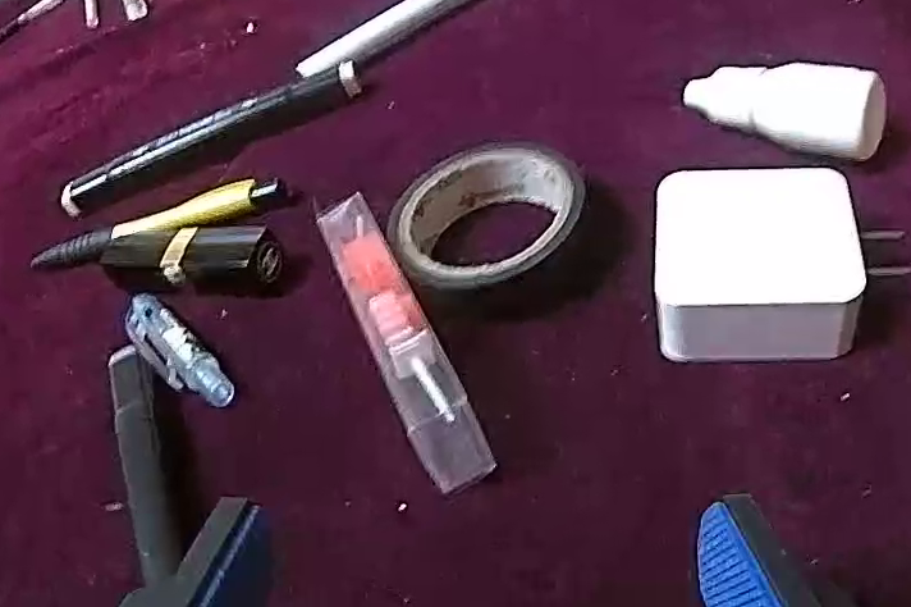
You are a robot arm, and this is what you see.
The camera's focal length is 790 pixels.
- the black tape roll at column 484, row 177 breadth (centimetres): 5.6
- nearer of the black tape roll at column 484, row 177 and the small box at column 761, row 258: small box
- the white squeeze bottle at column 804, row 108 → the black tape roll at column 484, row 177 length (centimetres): 10.0
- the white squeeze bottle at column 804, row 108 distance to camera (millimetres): 213
